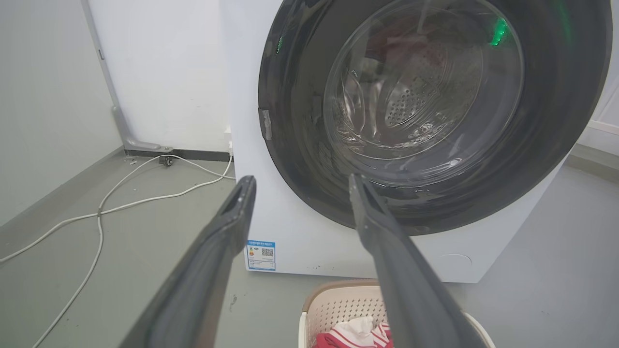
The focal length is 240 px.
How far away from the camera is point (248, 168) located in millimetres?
434

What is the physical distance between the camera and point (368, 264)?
57.0 cm

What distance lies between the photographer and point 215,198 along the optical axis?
2.900ft
